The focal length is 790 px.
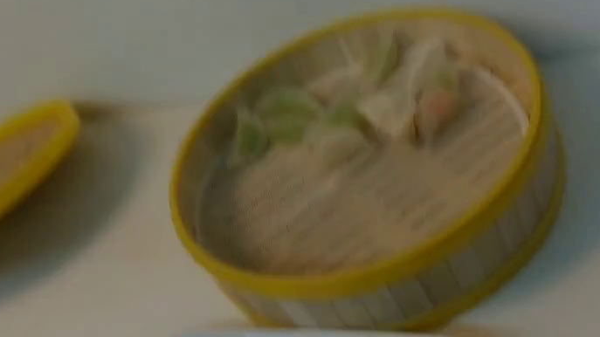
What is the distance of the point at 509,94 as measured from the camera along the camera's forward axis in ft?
1.827

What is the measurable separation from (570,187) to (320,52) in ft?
0.761

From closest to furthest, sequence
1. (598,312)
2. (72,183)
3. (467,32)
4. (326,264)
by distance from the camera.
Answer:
(598,312), (326,264), (467,32), (72,183)

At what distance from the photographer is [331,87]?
2.099 feet

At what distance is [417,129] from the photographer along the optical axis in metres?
0.560

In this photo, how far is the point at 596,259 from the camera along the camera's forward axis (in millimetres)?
473

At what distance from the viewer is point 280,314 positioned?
502mm

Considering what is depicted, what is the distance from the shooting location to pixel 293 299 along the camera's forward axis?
47.3cm

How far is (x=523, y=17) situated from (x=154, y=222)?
331mm

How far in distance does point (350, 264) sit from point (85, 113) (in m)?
0.415

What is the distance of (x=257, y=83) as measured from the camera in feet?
2.088

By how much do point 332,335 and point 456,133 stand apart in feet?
0.559

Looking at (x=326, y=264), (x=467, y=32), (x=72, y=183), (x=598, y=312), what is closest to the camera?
(x=598, y=312)

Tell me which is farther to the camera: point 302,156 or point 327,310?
point 302,156

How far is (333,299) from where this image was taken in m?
0.467

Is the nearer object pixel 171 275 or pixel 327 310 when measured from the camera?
pixel 327 310

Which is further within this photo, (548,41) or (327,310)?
(548,41)

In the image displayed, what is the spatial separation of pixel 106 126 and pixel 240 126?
200mm

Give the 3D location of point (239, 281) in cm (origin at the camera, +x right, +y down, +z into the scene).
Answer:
(-3.7, 7.0, 48.4)

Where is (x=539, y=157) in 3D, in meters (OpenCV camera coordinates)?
(0.143, -0.007, 0.472)

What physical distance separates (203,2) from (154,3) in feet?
0.150

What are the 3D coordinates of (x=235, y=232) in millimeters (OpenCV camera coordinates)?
(-46, 46, 560)

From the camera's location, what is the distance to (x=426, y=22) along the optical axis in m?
0.602
